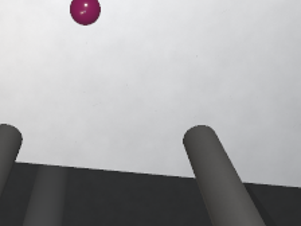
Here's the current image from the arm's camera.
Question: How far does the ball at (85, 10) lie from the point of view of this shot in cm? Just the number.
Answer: 38.3

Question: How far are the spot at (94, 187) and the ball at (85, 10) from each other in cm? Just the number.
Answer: 138.5

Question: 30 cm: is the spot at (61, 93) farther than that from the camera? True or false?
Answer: true

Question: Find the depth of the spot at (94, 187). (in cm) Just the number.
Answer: 164.8

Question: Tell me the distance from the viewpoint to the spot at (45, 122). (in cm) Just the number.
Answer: 48.9

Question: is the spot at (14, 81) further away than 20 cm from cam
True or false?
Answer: true

